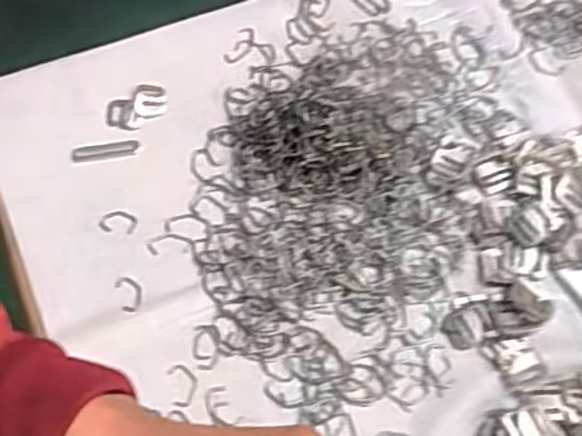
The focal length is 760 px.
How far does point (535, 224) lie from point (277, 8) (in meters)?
0.311

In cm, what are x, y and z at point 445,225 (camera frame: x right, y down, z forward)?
(12.6, 0.7, 64.5)

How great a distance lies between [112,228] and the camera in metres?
0.618

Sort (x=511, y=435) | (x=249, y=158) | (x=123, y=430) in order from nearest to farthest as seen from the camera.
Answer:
(x=123, y=430)
(x=511, y=435)
(x=249, y=158)

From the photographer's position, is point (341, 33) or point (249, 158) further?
point (341, 33)

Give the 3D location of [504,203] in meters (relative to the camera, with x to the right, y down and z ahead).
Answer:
(0.176, -0.011, 0.655)

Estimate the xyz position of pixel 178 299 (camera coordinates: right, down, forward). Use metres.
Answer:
(-0.090, 0.065, 0.594)

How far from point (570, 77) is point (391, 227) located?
24.2cm

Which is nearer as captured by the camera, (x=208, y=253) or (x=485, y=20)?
(x=208, y=253)

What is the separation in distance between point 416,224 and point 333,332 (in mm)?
119

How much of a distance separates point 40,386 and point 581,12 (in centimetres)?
66.3

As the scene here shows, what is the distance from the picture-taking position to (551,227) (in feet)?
2.099

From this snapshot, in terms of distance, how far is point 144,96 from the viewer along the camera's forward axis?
2.205 ft

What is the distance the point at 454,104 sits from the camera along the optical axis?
2.315 feet

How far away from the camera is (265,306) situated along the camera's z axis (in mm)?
597

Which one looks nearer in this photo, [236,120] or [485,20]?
[236,120]

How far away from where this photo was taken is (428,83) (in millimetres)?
713

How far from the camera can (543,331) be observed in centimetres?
62.0

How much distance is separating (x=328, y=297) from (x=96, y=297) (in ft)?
0.604

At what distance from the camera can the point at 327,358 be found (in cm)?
58.7

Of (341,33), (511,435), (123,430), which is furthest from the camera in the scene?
(341,33)

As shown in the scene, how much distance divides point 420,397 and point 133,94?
354 mm

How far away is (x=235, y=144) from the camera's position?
2.157ft
